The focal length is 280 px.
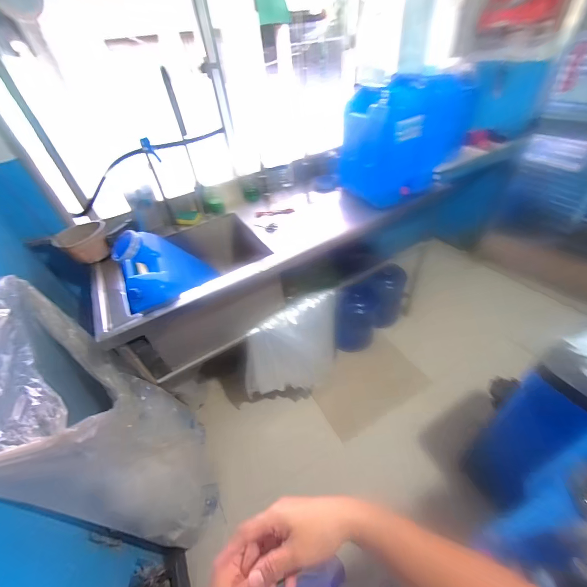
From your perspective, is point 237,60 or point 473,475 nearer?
point 473,475

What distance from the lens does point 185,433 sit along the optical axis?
2.999 feet

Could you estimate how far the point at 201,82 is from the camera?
1134 millimetres

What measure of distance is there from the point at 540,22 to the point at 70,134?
219.6cm

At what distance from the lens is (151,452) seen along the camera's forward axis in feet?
2.71

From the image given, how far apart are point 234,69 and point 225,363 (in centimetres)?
142.7

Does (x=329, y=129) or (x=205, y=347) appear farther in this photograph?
(x=329, y=129)

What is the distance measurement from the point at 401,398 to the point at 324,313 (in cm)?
82.9

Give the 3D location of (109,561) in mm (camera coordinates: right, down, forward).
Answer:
(-484, 707, 740)

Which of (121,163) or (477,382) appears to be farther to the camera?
(477,382)

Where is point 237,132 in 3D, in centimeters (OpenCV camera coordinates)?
(-26.3, -75.0, 131.3)

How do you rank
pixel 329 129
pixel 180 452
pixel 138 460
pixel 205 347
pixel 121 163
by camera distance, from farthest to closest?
pixel 329 129, pixel 121 163, pixel 205 347, pixel 180 452, pixel 138 460

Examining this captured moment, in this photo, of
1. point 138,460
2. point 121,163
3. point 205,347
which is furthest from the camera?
point 121,163

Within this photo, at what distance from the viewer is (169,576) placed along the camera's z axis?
1024 mm

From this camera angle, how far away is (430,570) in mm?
281

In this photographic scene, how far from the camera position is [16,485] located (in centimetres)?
56.3

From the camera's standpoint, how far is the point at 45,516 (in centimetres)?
63.4

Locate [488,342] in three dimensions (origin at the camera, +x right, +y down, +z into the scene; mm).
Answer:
(1017, 258, 1467)

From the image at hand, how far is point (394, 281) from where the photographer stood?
5.260 ft

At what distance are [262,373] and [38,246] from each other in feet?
3.28

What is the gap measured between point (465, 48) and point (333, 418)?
2.34m

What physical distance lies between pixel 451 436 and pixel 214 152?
1.85 metres

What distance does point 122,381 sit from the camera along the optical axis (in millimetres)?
919
